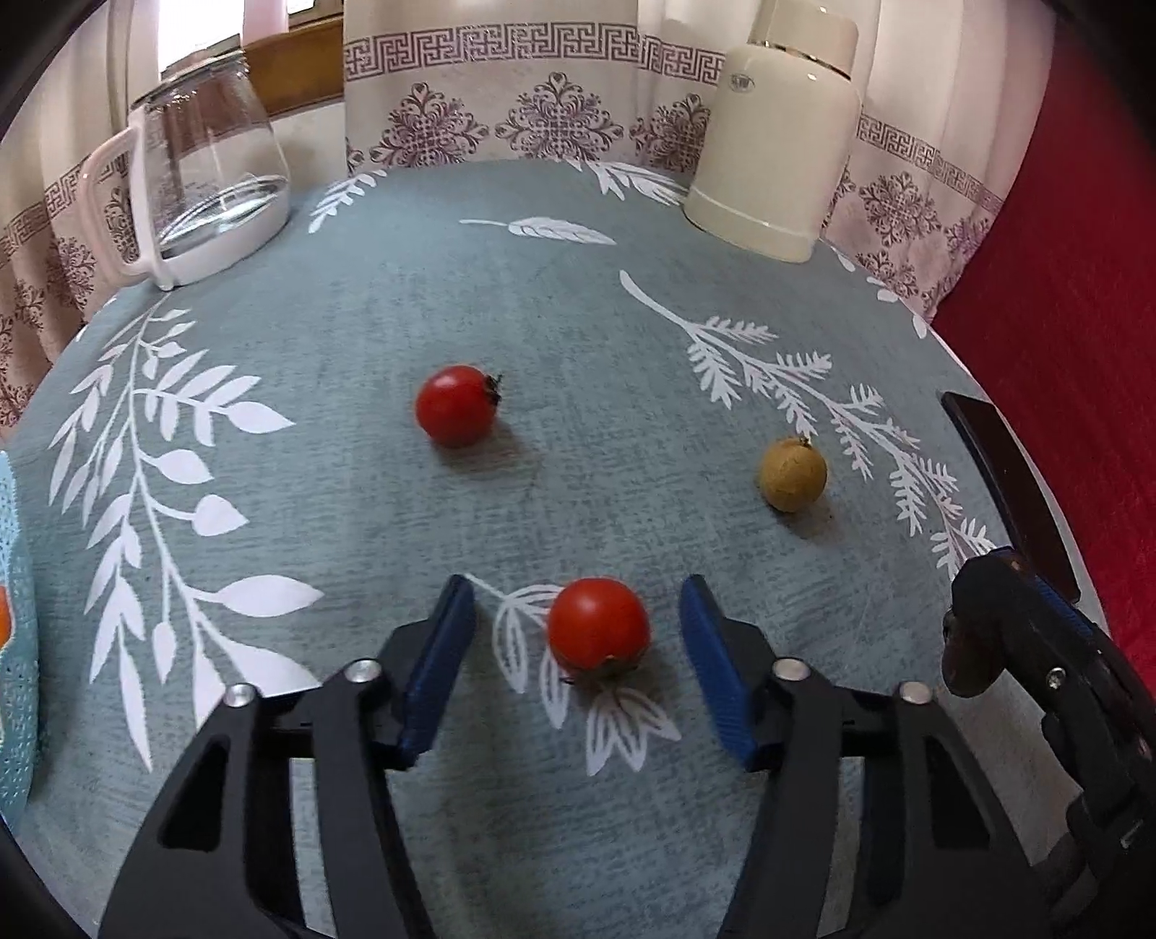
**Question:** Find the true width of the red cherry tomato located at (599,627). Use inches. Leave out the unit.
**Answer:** 1.0

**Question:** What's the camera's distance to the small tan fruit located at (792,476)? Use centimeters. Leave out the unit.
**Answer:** 14.6

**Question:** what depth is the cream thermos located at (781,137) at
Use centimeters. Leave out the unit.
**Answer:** 23.9

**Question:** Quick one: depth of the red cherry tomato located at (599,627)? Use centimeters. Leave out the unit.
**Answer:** 10.4

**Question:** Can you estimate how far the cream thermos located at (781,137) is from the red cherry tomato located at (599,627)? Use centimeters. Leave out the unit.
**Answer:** 35.7

